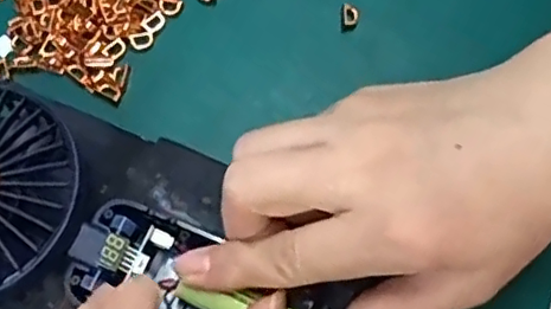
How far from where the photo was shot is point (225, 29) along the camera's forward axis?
339mm

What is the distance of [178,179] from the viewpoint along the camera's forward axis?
27.9 cm

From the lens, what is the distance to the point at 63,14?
12.99 inches

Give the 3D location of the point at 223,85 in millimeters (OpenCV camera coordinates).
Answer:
(-25, -33, 328)

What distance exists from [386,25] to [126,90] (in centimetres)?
13.5

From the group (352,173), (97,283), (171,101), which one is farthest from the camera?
(171,101)

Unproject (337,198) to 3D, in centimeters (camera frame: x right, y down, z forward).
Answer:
(2.0, 1.4, 23.1)

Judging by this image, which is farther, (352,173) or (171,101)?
(171,101)

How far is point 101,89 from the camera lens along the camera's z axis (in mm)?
320

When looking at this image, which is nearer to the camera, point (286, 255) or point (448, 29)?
point (286, 255)

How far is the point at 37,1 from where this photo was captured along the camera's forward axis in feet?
1.095

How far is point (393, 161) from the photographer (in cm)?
22.6

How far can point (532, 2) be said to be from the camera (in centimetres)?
35.4

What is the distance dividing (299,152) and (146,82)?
0.118 metres

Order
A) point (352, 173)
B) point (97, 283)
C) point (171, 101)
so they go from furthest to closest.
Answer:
point (171, 101) > point (97, 283) > point (352, 173)

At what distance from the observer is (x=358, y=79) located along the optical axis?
0.338 m

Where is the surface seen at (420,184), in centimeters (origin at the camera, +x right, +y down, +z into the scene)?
(4.6, 0.9, 22.3)

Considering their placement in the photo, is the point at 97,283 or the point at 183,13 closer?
the point at 97,283

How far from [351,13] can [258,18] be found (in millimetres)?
47

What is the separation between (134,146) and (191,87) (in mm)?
42

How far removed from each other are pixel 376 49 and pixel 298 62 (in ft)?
0.132

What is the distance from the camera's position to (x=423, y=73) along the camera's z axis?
0.344 m

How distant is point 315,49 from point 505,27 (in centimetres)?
9.8
